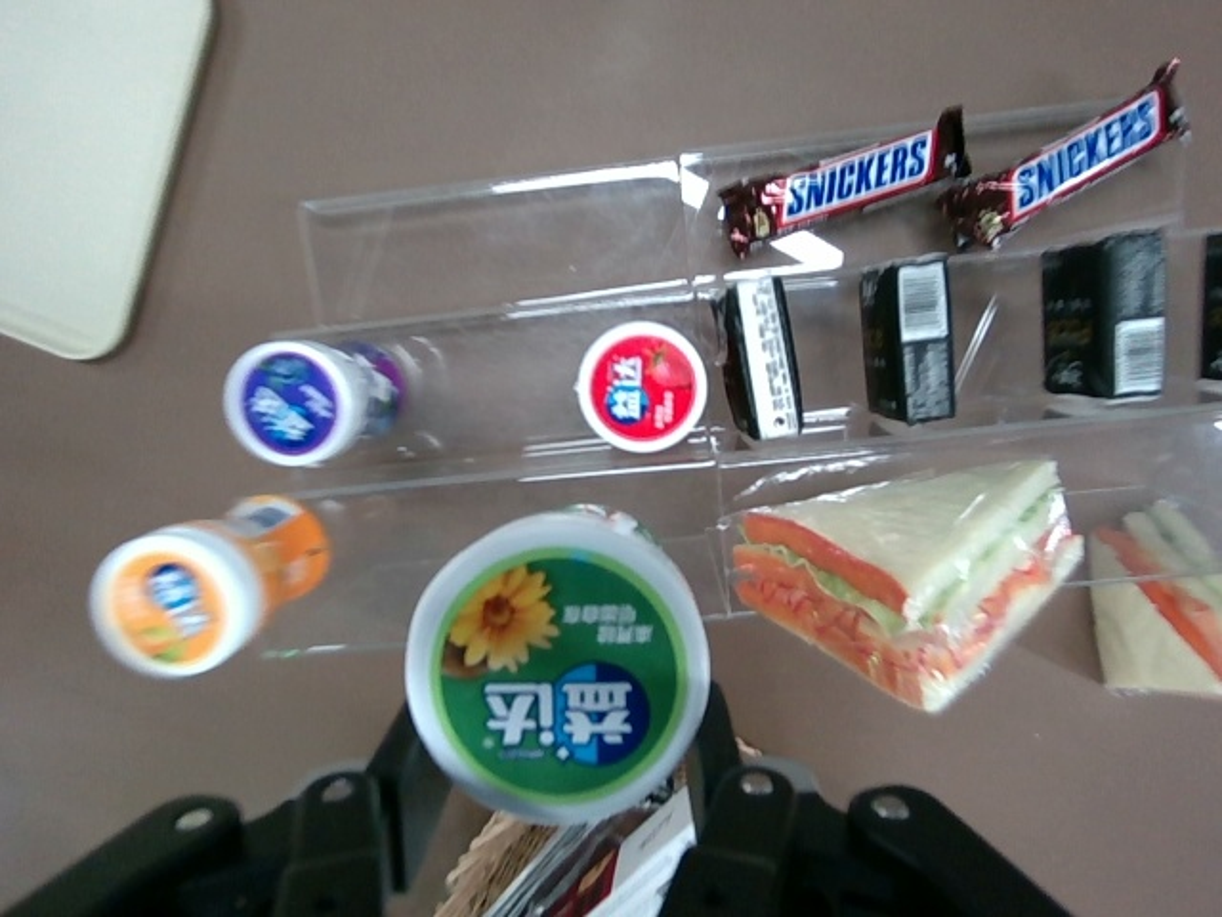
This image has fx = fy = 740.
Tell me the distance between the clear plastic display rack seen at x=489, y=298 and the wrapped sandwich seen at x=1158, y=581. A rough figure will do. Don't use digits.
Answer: forty-three centimetres
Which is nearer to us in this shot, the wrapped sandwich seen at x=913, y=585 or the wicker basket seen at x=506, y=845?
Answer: the wrapped sandwich
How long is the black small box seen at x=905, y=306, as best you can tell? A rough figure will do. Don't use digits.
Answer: seven centimetres
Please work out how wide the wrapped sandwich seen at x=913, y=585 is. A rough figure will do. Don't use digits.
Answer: thirteen centimetres
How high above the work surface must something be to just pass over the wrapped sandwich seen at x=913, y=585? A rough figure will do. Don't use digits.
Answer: twenty-five centimetres
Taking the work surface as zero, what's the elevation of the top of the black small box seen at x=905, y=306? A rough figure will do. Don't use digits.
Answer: fourteen centimetres
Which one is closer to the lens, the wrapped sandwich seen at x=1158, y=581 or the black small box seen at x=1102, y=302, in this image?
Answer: the black small box
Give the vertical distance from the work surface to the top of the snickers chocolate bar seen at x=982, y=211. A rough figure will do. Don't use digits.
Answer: five centimetres
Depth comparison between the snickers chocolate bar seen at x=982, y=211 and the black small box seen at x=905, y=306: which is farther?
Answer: the snickers chocolate bar
